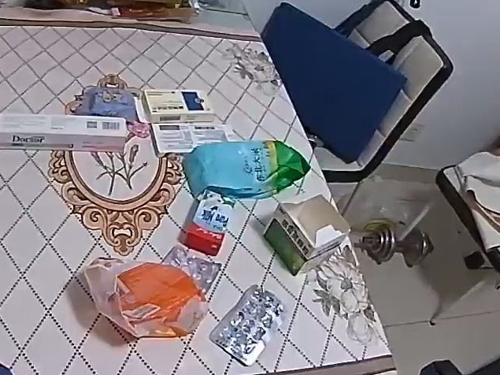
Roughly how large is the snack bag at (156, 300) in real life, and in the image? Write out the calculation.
Actual span ≈ 13.8 cm
Edge pixels: (90, 294), (207, 305)
Span in pixels = √((207 − 90)² + (305 − 294)²) = 118 px
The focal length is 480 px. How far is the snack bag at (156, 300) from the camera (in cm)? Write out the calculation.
Distance from the camera = focal length × actual span / span in pixels = 480 × 13.8 / 118 = 56.1 cm
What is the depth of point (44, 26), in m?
0.935
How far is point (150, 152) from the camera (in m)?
0.768
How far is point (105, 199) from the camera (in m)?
0.685
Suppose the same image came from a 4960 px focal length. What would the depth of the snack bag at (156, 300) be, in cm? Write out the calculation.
Distance from the camera = focal length × actual span / span in pixels = 4960 × 13.8 / 118 = 580.1 cm
